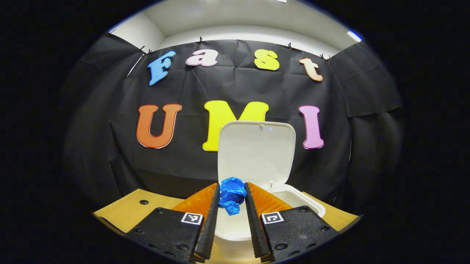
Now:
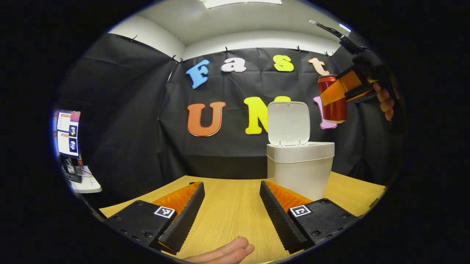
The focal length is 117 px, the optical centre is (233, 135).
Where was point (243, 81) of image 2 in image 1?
[209, 79]
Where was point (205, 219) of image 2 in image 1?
out of view
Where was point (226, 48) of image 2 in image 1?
[200, 38]
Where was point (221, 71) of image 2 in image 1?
[186, 64]
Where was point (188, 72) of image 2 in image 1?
[150, 65]
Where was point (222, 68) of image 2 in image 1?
[187, 61]
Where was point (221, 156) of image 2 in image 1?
[171, 174]
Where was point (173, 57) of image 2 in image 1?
[141, 48]
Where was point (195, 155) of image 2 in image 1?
[144, 170]
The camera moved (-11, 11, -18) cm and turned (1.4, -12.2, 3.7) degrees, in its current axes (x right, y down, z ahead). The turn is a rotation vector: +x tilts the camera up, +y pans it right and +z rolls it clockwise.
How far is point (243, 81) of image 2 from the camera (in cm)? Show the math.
Same point in image 1: (209, 79)
Lens distortion: too large to triangulate
Estimated depth ≈ 82.0 cm
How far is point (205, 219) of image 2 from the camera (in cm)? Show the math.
Same point in image 1: out of view, so can't triangulate
Estimated depth ≈ 27.4 cm
